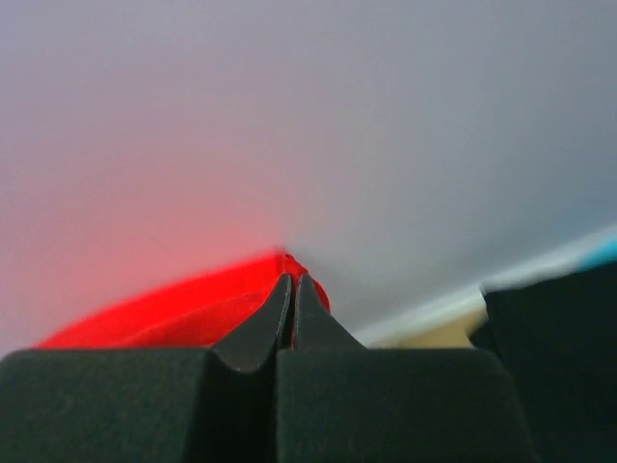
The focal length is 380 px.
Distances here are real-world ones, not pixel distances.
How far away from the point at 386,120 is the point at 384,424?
0.319 meters

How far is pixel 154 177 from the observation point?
0.337 m

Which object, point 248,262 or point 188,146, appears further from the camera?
point 248,262

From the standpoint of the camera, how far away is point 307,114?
311 millimetres

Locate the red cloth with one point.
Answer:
[193, 309]

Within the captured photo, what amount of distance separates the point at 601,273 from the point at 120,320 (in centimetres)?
57.9

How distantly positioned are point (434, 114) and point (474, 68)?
46 millimetres

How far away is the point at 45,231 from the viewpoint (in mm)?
363

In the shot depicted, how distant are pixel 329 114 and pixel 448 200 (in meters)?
0.168

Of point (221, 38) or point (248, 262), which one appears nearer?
point (221, 38)

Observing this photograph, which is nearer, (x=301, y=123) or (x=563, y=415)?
(x=301, y=123)

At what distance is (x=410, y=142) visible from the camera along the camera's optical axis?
0.342 m

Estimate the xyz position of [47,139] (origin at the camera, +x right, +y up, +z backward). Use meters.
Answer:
(-0.212, 0.076, -0.301)

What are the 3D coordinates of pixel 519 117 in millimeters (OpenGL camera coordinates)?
(187, 105, -337)

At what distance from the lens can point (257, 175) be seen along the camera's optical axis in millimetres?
347

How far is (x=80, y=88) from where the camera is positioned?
0.911 feet

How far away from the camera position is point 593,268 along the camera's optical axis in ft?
1.523

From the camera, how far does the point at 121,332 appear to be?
0.443 metres
